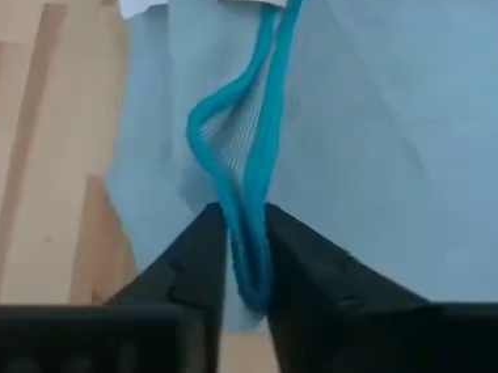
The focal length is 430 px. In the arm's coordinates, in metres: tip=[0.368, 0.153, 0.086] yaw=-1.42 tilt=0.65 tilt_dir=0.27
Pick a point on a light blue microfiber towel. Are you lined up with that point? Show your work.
Light blue microfiber towel: at (341, 107)
Where the gripper would land if lowered straight down: (237, 243)
Gap right in the picture ≈ 0.054 m
Gap up in the picture ≈ 0.068 m
Picture right, in the arm's axes = (cos(yaw), sin(yaw)) = (cos(-1.42), sin(-1.42)) = (0.150, -0.989)
Picture up, in the arm's axes = (-sin(yaw), cos(yaw)) = (0.989, 0.150)
Move = gap right × picture right + gap up × picture up = 0.054 × (0.150, -0.989) + 0.068 × (0.989, 0.150) = (0.075, -0.043) m
Target = tip + move = (0.368, 0.153) + (0.075, -0.043) = (0.443, 0.110) m
Distance to move = √(0.075² + (-0.043)²) = 0.086 m
Lined up (within 0.02 m)? 0.086 ≥ 0.02, so no
